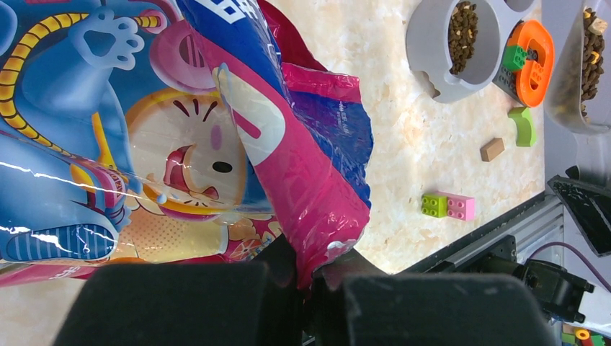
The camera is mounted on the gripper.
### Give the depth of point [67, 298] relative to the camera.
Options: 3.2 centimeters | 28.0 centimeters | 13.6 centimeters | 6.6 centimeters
28.0 centimeters

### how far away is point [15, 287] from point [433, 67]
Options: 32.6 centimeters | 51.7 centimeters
51.7 centimeters

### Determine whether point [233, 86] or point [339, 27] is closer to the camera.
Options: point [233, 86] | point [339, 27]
point [233, 86]

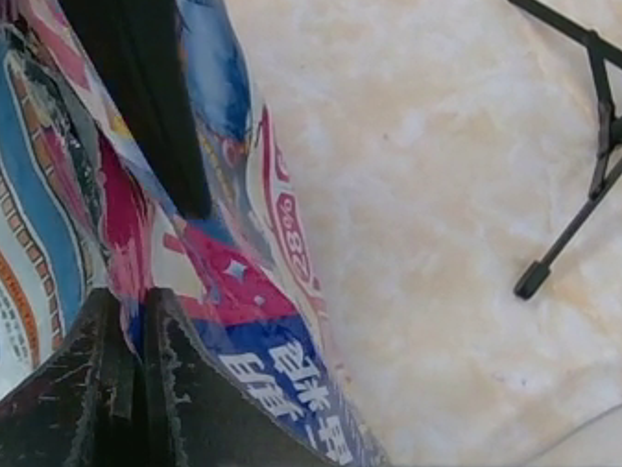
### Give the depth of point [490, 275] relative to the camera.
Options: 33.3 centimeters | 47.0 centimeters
47.0 centimeters

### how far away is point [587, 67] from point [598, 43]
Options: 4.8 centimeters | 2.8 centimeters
4.8 centimeters

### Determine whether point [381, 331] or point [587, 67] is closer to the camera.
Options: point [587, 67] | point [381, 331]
point [381, 331]

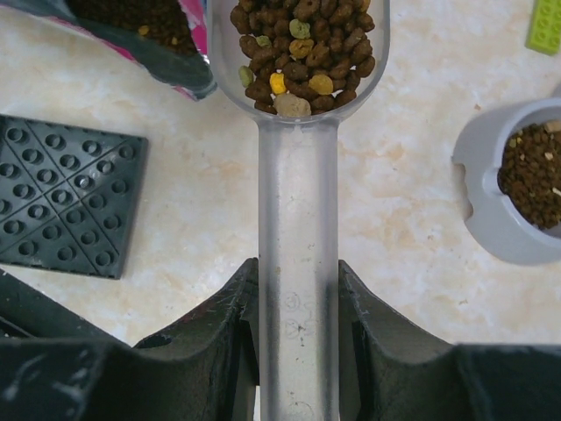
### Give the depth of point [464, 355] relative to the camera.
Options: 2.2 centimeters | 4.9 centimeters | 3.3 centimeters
3.3 centimeters

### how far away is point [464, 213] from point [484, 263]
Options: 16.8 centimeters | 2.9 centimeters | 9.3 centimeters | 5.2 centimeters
5.2 centimeters

